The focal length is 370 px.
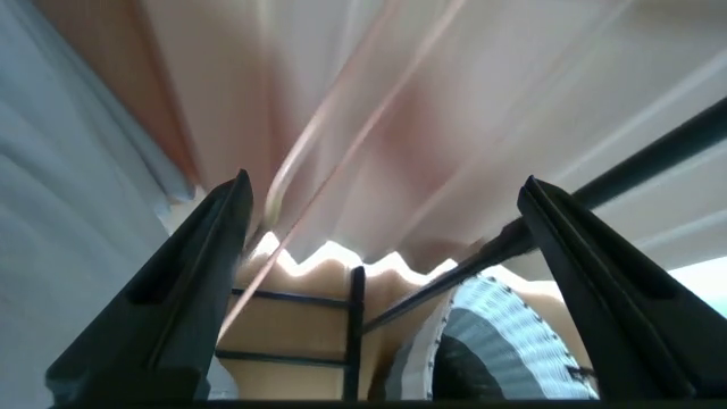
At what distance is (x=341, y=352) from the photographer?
0.996 metres

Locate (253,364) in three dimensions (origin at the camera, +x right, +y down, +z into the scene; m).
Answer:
(-0.272, 0.403, 0.928)

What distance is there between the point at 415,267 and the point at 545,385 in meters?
0.481

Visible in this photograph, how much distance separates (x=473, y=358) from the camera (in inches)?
36.98

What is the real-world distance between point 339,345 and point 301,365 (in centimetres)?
11.0

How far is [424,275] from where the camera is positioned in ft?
3.760

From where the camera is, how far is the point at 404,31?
456 millimetres

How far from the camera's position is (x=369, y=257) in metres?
1.101

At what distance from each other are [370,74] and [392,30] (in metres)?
0.078

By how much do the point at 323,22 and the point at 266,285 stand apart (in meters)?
0.747

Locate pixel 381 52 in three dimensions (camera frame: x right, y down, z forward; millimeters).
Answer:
(26, -201, 485)

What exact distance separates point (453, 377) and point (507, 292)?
13.22 inches

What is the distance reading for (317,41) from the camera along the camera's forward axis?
0.464 metres

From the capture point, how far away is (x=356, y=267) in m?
1.077

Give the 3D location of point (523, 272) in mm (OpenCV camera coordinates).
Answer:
(392, 163, 888)

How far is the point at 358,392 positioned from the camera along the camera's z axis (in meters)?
0.969

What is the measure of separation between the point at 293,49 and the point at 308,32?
0.036 meters

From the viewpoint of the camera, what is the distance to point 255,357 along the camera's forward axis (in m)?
0.931
